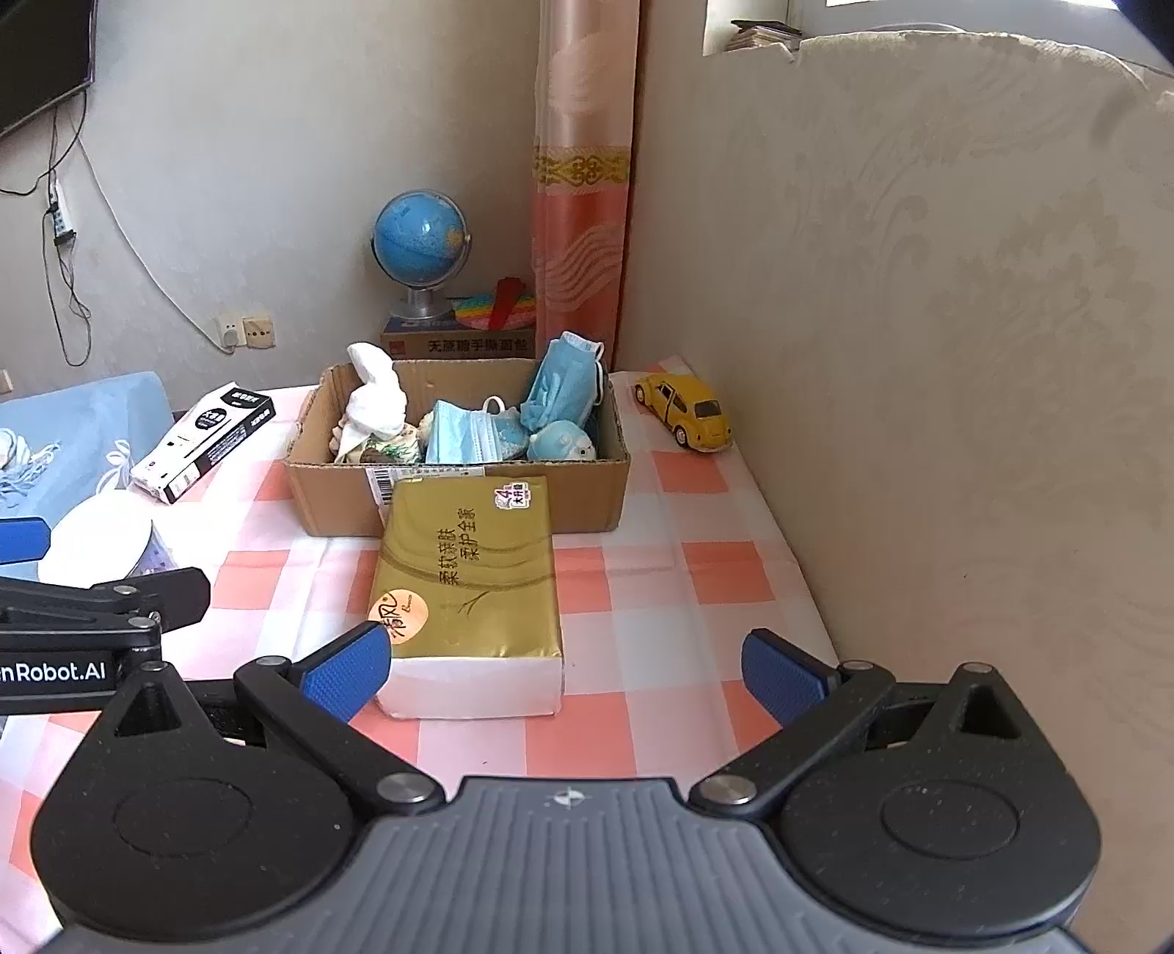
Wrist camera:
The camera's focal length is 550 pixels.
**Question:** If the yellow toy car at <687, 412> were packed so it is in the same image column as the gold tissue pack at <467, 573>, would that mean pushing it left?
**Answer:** Yes

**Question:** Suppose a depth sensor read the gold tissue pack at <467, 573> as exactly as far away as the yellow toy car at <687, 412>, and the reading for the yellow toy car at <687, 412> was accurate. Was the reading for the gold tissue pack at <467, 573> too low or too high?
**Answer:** Too high

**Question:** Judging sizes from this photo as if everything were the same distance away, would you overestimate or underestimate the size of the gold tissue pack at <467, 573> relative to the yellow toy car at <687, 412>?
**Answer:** Overestimate

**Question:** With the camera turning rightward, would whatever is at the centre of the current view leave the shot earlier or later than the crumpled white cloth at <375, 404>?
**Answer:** Later

